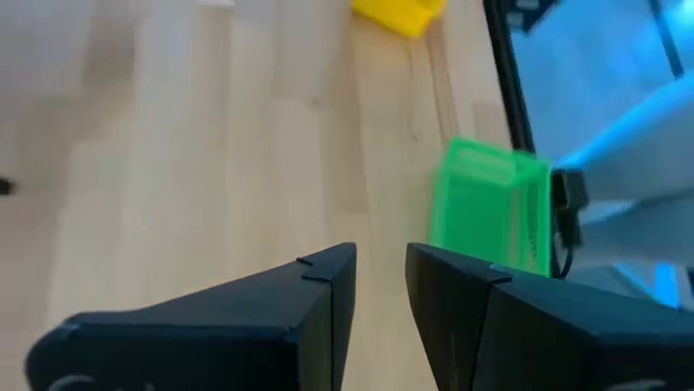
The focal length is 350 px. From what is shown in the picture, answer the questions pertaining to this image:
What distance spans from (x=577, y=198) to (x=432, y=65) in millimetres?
245

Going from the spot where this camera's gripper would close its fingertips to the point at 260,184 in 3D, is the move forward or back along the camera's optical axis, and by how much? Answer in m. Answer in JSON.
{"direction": "forward", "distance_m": 0.259}

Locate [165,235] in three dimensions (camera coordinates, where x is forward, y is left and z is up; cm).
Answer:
(33.2, 17.6, -3.5)

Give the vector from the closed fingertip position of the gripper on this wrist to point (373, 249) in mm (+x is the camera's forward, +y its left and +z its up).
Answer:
(272, -15, -37)

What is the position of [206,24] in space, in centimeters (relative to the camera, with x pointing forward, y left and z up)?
(39.9, 16.5, 19.9)

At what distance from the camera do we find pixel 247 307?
0.051 m

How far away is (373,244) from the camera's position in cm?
38.3

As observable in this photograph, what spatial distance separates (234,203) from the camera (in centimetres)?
35.7

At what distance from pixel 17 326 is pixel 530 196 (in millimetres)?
505

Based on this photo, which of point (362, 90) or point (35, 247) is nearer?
point (35, 247)

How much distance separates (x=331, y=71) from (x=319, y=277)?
39.7cm

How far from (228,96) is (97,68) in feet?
0.428

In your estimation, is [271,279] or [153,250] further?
[153,250]

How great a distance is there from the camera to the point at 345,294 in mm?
69

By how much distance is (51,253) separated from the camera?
0.305 m

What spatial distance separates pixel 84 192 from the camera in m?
0.324

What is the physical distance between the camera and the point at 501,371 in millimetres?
55

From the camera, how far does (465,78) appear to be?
1.584ft

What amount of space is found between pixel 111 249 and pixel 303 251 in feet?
0.577

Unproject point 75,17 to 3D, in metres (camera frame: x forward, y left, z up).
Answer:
(0.364, 0.288, 0.188)

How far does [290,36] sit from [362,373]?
0.386 m

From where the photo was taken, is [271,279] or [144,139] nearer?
[271,279]

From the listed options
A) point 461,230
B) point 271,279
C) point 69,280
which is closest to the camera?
point 271,279

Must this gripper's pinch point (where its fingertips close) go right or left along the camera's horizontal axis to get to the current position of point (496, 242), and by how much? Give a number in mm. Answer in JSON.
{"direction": "right", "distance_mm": 163}

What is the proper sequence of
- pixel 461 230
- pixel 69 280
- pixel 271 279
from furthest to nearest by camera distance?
pixel 461 230, pixel 69 280, pixel 271 279

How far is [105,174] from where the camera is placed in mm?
332

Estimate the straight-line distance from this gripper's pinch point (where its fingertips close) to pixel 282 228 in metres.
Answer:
0.265
